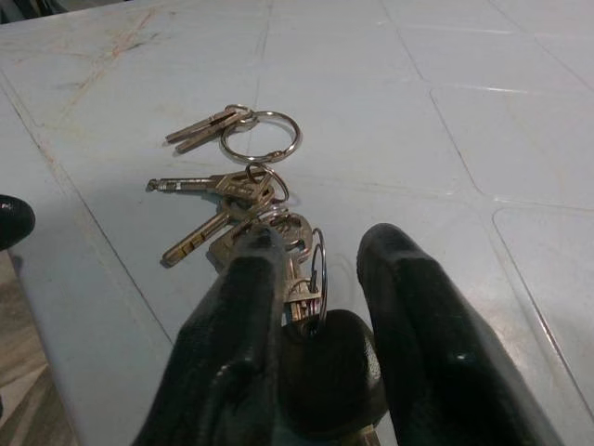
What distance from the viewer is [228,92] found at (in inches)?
8.53

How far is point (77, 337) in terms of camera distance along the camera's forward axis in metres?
0.11

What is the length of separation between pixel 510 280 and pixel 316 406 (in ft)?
0.27

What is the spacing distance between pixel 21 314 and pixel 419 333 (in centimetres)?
12.5

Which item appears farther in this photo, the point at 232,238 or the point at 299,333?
the point at 232,238

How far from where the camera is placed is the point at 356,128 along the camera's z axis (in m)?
0.19

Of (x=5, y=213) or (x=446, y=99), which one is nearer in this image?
(x=5, y=213)

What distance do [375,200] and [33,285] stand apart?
0.13 m

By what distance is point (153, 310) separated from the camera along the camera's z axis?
0.392ft

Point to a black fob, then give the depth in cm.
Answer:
[325,373], 9.4 cm

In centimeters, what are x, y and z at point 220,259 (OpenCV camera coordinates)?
(-2.7, 1.5, 13.2)

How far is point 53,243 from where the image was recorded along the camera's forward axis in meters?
0.14

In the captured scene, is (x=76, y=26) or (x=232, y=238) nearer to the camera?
(x=232, y=238)

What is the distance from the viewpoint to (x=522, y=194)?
0.16 metres

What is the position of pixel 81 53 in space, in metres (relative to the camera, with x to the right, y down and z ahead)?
(-0.148, -0.111, 0.256)

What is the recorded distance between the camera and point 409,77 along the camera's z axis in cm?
23.4

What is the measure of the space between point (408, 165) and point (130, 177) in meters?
0.12

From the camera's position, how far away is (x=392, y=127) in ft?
0.63
